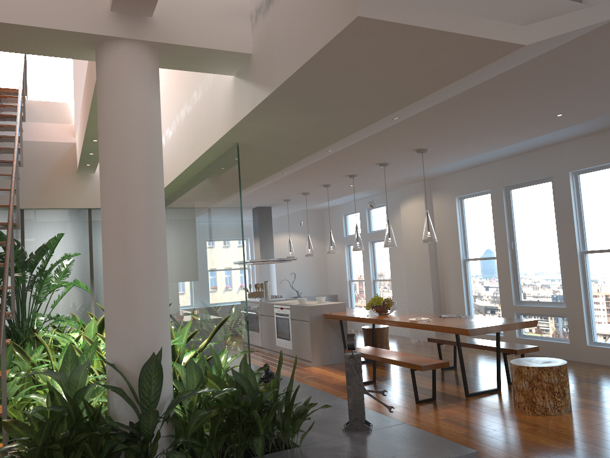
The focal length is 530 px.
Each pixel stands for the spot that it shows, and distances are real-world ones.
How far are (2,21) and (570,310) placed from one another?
21.5 feet

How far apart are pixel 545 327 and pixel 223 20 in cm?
600

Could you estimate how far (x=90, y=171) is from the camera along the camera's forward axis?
6.49m

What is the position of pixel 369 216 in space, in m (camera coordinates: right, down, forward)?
(1.32, -0.26, 10.80)

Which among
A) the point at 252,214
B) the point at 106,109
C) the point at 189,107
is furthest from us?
the point at 252,214

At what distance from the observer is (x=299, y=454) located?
277 cm

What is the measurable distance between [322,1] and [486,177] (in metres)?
6.14

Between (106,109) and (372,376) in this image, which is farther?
(372,376)

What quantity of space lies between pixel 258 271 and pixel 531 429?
8574 millimetres

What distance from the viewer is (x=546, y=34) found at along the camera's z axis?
2427 mm

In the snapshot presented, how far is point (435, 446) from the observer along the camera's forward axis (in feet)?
9.07

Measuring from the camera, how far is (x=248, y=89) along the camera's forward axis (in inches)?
122

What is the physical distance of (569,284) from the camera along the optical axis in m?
6.59

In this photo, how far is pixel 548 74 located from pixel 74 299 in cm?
567

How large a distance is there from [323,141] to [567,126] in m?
2.60

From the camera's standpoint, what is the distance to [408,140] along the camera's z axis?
5.16 m

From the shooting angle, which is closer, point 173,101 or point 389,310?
point 173,101

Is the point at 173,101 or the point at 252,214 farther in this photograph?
the point at 252,214

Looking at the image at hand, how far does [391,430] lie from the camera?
3.07 m

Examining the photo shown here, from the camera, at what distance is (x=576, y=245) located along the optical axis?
6.49 m

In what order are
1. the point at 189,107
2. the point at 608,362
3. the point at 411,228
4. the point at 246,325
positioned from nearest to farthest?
1. the point at 246,325
2. the point at 189,107
3. the point at 608,362
4. the point at 411,228

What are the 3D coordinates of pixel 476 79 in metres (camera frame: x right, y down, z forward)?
(1.03, -0.89, 3.17)

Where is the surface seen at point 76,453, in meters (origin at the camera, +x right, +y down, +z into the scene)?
(-1.03, 1.01, 2.39)
